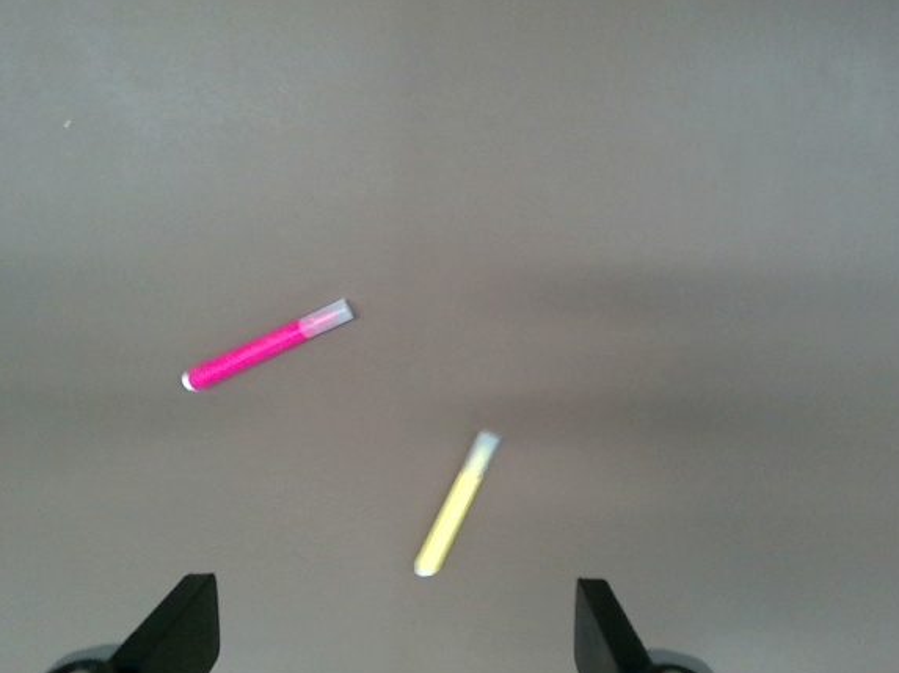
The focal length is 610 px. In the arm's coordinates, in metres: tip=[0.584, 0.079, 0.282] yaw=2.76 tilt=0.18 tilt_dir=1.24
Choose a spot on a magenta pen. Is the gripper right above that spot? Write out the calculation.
Magenta pen: at (217, 369)
Going straight down, the gripper lands at: (420, 339)
Error right in the picture ≈ -0.146 m
Error up in the picture ≈ -0.019 m
Picture right, in the arm's axes = (cos(yaw), sin(yaw)) = (cos(2.76), sin(2.76)) = (-0.928, 0.372)
Picture up, in the arm's axes = (-sin(yaw), cos(yaw)) = (-0.372, -0.928)
Move = error right × picture right + error up × picture up = -0.146 × (-0.928, 0.372) + (-0.019) × (-0.372, -0.928) = (0.143, -0.037) m
Goal = tip + move = (0.584, 0.079) + (0.143, -0.037) = (0.727, 0.042) m
Distance to move = √(0.143² + (-0.037)²) = 0.148 m
Lined up (within 0.02 m)? 0.148 ≥ 0.02, so no
